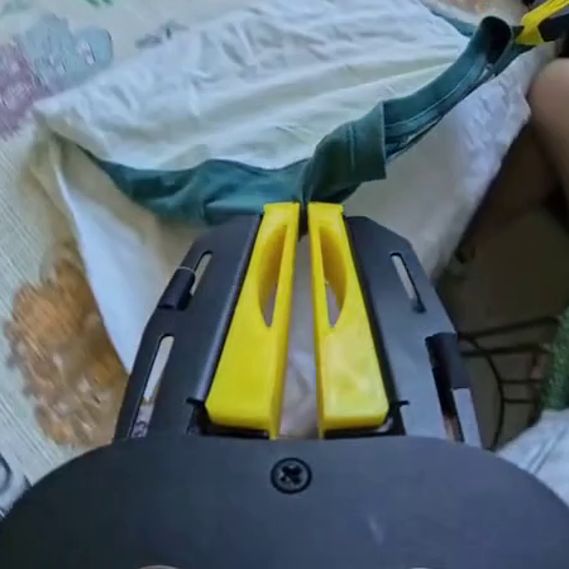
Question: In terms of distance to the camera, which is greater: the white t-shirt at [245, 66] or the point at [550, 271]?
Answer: The point at [550, 271] is farther.

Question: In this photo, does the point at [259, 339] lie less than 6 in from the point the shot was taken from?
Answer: yes

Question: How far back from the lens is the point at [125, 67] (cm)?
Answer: I'd estimate 23.4 cm.

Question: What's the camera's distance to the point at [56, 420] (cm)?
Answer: I'd estimate 17.9 cm.

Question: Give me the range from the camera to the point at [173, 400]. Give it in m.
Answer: Close to 0.070 m.

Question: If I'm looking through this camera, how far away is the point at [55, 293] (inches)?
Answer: Estimated at 7.9 in.

